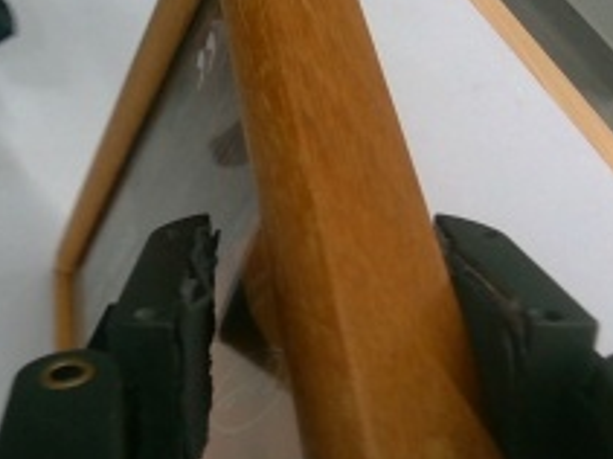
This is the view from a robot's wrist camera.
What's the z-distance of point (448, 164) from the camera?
348 mm
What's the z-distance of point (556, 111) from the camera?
408 mm
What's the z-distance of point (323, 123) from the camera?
88 mm
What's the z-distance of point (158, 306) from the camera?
77 mm
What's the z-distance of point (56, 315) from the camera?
230 mm
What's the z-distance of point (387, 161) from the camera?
90 mm
